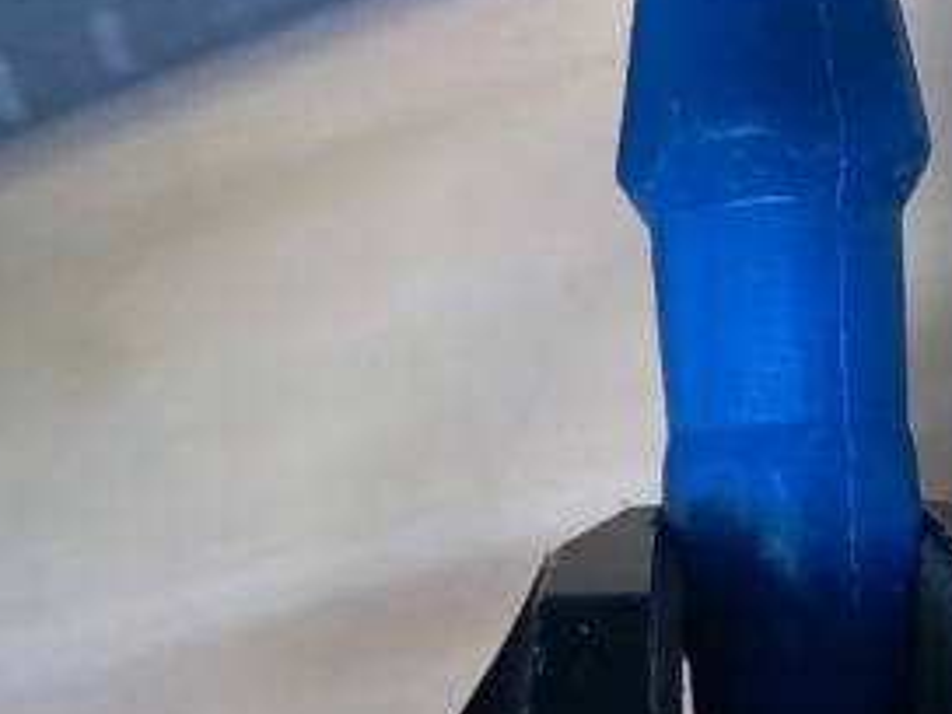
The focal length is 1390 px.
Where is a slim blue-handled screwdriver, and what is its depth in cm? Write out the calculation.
Position in the image: (775, 316)
Endpoints: (661, 507), (917, 503)
Apparent size = √((917 - 661)² + (507 - 503)²) = 256 px
Real size ≈ 1.7 cm
Distance = focal length · real size / apparent size = 1390 · 1.7 / 256 = 9.2 cm
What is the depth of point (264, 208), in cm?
23.6
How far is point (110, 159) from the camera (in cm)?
26.2
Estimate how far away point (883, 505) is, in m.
0.091
